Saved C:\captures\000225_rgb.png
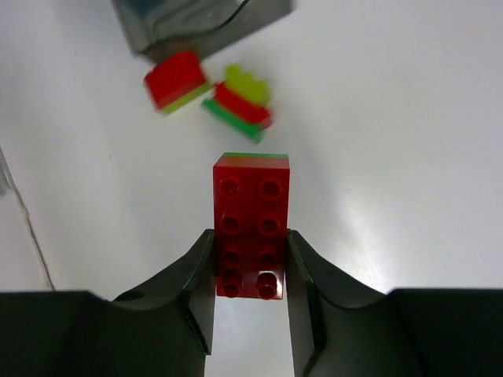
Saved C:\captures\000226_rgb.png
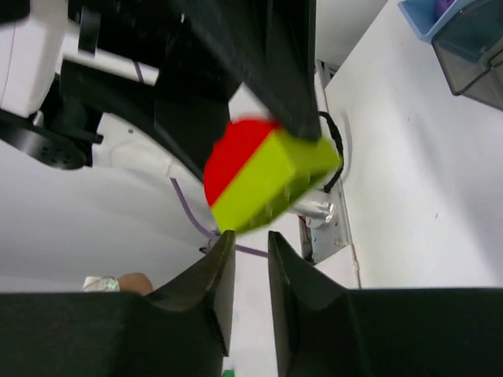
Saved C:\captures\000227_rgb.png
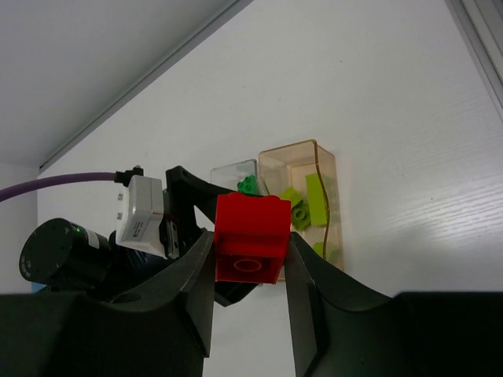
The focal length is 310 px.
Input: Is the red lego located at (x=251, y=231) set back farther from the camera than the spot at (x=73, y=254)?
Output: No
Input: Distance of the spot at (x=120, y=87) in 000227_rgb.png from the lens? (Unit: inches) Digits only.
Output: 29.6
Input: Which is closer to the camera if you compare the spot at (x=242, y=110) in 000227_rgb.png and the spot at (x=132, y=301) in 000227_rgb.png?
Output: spot at (x=132, y=301) in 000227_rgb.png
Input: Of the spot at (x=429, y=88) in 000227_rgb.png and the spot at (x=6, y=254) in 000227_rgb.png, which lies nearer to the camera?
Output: spot at (x=429, y=88) in 000227_rgb.png
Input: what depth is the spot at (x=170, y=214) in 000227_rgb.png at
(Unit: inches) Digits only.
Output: 11.7
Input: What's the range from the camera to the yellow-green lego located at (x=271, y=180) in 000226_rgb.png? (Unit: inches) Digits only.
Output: 4.9
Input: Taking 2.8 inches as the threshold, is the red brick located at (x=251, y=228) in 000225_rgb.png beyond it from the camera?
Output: Yes
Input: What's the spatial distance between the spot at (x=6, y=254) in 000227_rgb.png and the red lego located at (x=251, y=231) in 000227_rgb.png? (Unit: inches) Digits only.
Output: 43.7
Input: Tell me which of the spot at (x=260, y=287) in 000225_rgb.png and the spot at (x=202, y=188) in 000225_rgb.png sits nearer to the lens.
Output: spot at (x=260, y=287) in 000225_rgb.png
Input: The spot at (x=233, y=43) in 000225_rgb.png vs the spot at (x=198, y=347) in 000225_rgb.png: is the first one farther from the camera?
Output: Yes
